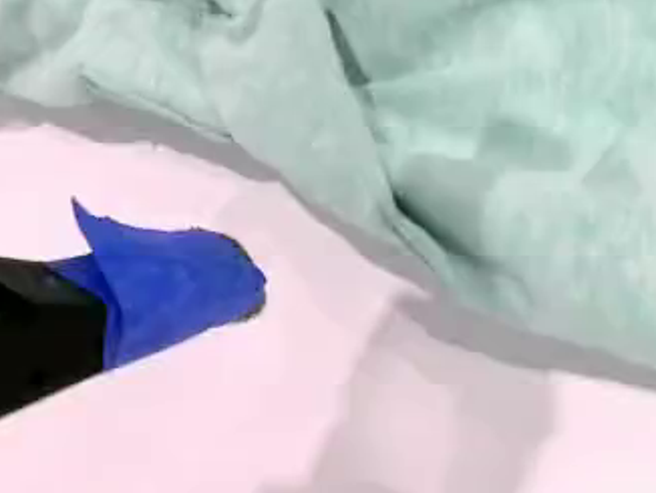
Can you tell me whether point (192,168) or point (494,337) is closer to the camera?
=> Point (494,337).
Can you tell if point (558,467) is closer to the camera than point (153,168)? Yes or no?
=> Yes
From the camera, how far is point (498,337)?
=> Roughly 14.4 cm from the viewpoint.
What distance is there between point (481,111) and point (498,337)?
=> Roughly 4.0 cm.
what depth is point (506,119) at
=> Around 13.5 cm.
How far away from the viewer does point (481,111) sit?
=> About 13.8 cm.
